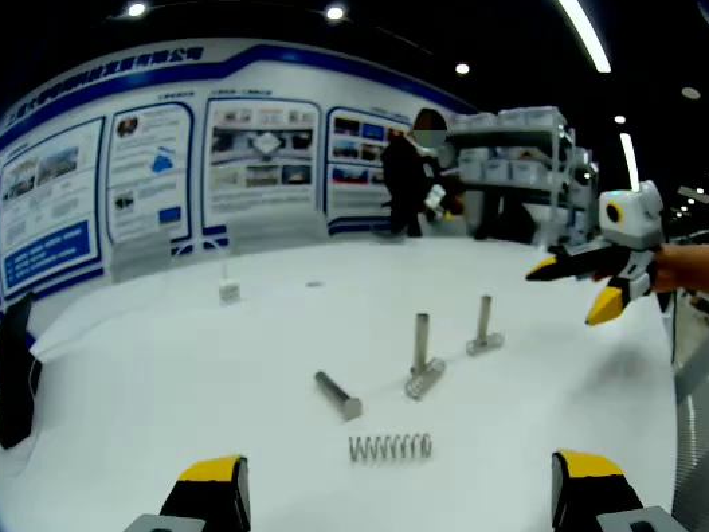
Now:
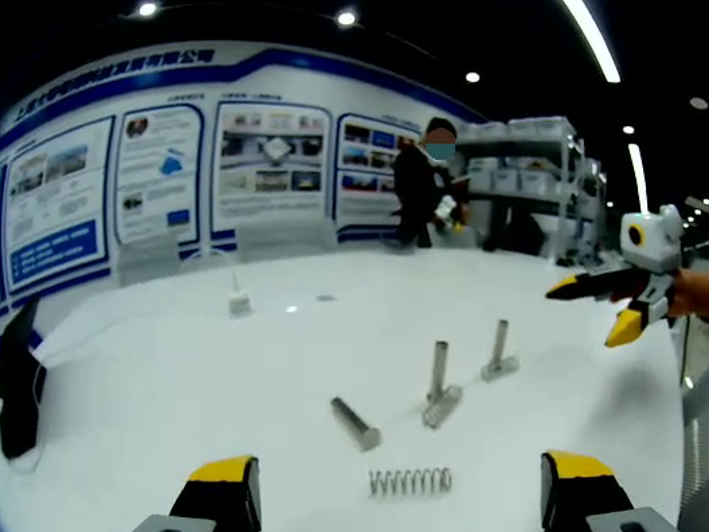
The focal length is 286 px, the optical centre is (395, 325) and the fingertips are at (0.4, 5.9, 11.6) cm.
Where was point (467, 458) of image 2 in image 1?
[450, 427]
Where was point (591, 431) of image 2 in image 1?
[577, 406]
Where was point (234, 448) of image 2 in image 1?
[220, 433]
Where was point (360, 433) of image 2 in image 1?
[342, 403]
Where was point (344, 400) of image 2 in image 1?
[327, 374]
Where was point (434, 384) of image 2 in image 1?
[417, 358]
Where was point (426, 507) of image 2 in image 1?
[407, 473]
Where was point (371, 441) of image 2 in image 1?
[352, 411]
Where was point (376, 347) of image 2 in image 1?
[361, 326]
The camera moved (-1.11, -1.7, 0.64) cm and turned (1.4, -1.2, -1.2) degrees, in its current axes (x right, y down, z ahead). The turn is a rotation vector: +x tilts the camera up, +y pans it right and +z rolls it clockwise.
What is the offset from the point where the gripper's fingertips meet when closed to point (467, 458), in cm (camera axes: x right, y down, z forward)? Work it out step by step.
In image 1: (450, 427)
Lens distortion: too large to triangulate
Depth ≈ 18.9 cm
Right of the camera ≈ 5.3 cm
Down from the camera ≈ 9.8 cm
From the fingertips = (right, down, depth) - fingertips = (5.3, 9.8, 18.9) - (0.4, 5.9, 11.6) = (4.9, 3.9, 7.3) cm
Between the fingers? no
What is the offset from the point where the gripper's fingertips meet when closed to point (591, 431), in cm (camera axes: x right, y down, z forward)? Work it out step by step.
In image 1: (577, 406)
Lens distortion: too large to triangulate
Depth ≈ 20.5 cm
Right of the camera ≈ 18.1 cm
Down from the camera ≈ 9.9 cm
From the fingertips = (right, down, depth) - fingertips = (18.1, 9.9, 20.5) - (0.4, 5.9, 11.6) = (17.7, 4.0, 8.9) cm
Between the fingers? no
